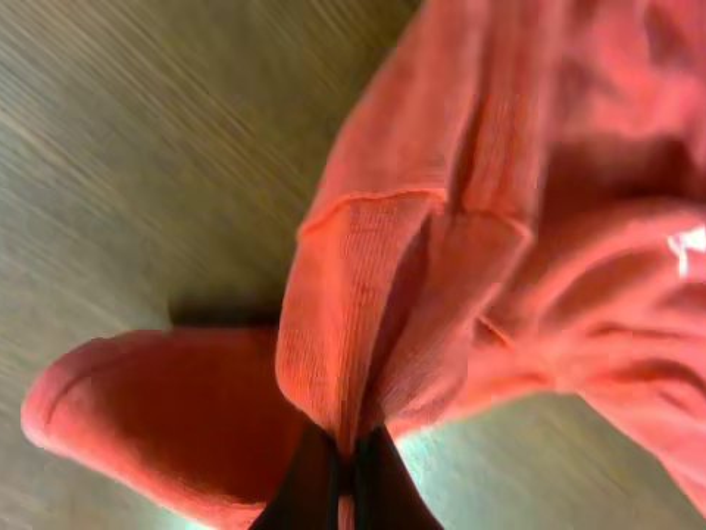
Q1. What's the camera's distance to the shirt at <497, 252>? (Unit: centimeters) Just the number.
A1. 17.1

Q2. Which of these is closer to the viewer: the surface at <66, 30> or the surface at <318, 483>?
A2. surface at <318, 483>

Q3. Estimate depth: the surface at <542, 457>. (Unit: centimeters) Just the number.
A3. 24.2

Q4. need distance the surface at <542, 457> to the shirt at <497, 252>
(Unit: centimeters) Just the number.
A4. 13.3

